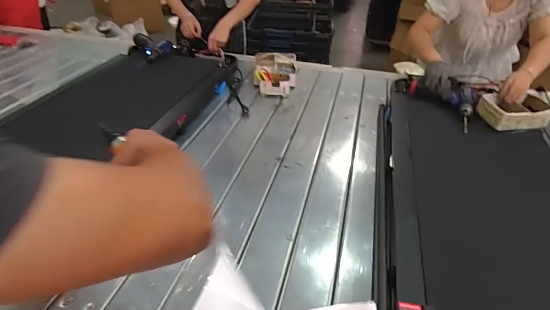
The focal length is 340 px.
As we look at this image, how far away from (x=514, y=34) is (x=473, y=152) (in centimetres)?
66.3

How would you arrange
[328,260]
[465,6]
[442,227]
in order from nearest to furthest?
[328,260]
[442,227]
[465,6]

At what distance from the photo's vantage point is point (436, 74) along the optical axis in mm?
1186

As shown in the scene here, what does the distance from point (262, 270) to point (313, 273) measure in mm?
106

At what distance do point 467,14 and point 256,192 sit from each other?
112.6 centimetres

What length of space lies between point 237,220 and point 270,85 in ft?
2.329

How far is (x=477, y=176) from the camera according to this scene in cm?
98.4

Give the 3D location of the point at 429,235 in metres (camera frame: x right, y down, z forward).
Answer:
(0.473, 0.245, 1.050)

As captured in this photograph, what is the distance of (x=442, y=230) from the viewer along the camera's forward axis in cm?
102.8

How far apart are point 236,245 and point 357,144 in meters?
0.572

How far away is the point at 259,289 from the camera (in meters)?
0.684

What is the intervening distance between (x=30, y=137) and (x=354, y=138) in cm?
109.2

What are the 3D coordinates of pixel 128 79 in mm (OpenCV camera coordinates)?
(-612, -317, 1446)

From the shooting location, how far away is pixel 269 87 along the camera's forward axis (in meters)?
1.383

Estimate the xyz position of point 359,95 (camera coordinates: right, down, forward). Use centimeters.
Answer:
(35.3, -25.0, 143.9)

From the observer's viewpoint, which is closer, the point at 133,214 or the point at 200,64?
the point at 133,214

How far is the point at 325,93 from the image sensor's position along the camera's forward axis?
1440 mm

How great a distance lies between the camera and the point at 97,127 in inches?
54.60

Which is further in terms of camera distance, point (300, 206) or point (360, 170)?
point (360, 170)

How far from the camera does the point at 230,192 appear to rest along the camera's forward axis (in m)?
0.912

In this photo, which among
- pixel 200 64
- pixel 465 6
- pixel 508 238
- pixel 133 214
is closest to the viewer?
pixel 133 214

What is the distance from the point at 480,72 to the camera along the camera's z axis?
4.929 ft
